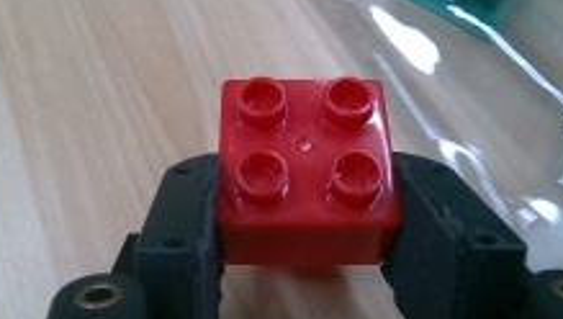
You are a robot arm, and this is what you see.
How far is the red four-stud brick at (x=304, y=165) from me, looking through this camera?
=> around 8.8 centimetres
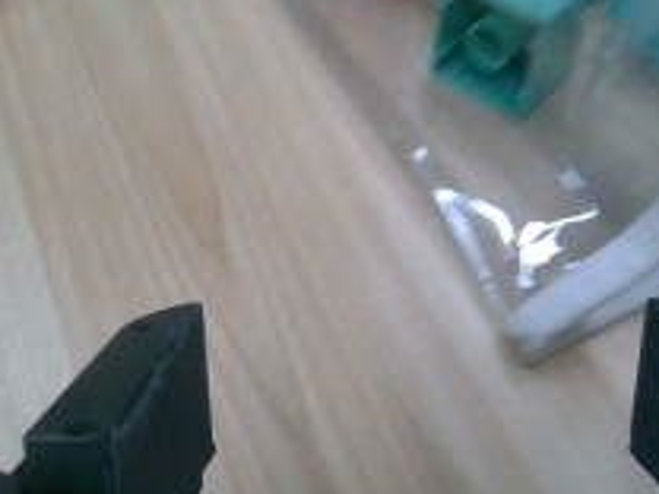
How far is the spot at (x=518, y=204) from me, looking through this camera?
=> around 17.4 centimetres
